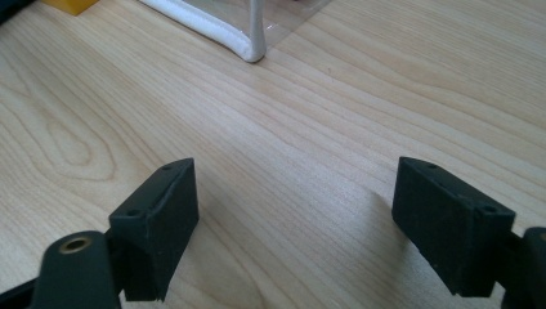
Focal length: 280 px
Depth estimate for the spot at 115,269, please. 5.5 cm
depth of the spot at 117,21 relative to the spot at 330,107, how much more 3.0 cm
What's the distance from my viewpoint to the spot at 196,207? 9.3 cm
